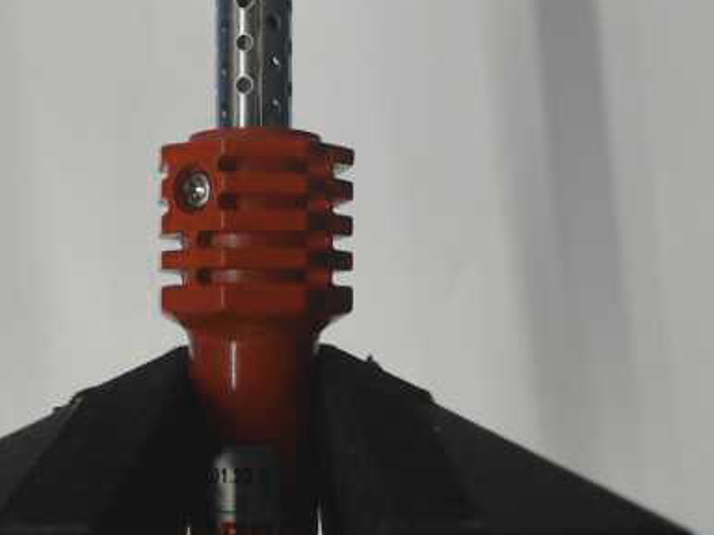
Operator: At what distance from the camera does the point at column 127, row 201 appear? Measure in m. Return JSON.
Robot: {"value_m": 0.248}
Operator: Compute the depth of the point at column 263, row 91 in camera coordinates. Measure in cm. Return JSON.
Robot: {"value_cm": 15.2}
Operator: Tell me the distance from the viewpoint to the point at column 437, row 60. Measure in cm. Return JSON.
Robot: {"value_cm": 25.4}
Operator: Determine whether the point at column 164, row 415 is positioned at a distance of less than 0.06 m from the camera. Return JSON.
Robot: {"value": false}
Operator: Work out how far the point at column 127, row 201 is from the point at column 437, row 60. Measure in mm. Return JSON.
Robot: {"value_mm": 70}
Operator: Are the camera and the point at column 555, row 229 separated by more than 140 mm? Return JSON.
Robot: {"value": true}
